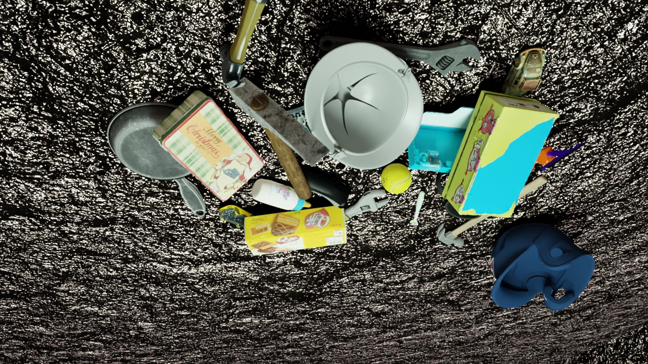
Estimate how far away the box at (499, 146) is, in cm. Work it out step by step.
Opposite edges: (520, 97), (473, 215)
Real size ≈ 23.5 cm
Size in the image = sqrt((520 - 473)^2 + (215 - 97)^2) = 127 px
Focal length ≈ 460 px
Depth = focal length * real size / size in the image = 460 * 23.5 / 127 = 85.1 cm
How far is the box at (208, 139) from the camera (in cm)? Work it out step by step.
Opposite edges: (174, 110), (245, 184)
Real size ≈ 18.4 cm
Size in the image = sqrt((245 - 174)^2 + (184 - 110)^2) = 103 px
Depth = focal length * real size / size in the image = 460 * 18.4 / 103 = 82.2 cm
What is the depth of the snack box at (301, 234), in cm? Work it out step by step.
Opposite edges: (245, 237), (345, 224)
Real size ≈ 23.8 cm
Size in the image = sqrt((345 - 245)^2 + (237 - 224)^2) = 101 px
Depth = focal length * real size / size in the image = 460 * 23.8 / 101 = 108.4 cm
